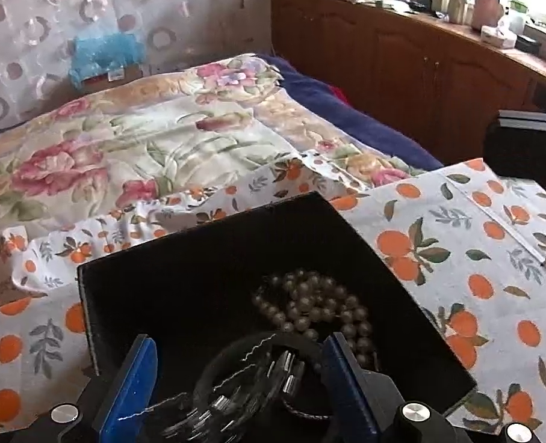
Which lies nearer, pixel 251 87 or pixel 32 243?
pixel 32 243

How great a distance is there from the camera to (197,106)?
1.064 metres

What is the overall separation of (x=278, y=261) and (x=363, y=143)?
78.2 cm

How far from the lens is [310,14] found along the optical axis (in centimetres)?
171.1

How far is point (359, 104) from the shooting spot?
169.4cm

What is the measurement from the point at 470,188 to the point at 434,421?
11.17 inches

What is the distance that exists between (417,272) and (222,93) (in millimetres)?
1049

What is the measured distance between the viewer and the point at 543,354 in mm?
182

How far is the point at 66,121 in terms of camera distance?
101.1 centimetres

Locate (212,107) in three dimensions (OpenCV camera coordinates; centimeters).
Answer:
(-17.6, -34.3, 105.7)

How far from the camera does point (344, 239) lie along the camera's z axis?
0.591 ft

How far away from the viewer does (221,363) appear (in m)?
0.163

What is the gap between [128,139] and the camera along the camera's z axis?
3.015 feet

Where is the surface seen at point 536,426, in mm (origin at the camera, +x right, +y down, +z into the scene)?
(155, 112, 148)

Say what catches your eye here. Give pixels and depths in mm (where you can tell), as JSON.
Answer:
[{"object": "orange-print cloth", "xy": [511, 271], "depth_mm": 232}, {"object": "silver hair comb", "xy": [223, 406], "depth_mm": 145}, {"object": "cluttered wooden cabinet", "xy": [421, 62], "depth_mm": 1286}, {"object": "pearl necklace", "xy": [316, 303]}, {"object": "black box", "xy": [180, 296], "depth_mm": 178}, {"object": "floral bedspread", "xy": [121, 152], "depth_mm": 869}]

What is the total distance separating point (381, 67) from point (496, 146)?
1.581 m

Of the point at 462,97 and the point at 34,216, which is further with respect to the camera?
the point at 462,97

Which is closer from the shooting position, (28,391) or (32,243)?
(28,391)
